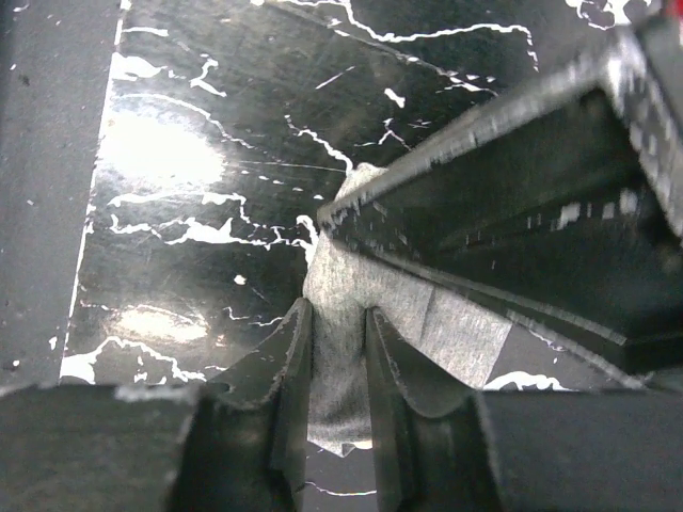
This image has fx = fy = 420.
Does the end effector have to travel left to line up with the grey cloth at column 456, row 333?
no
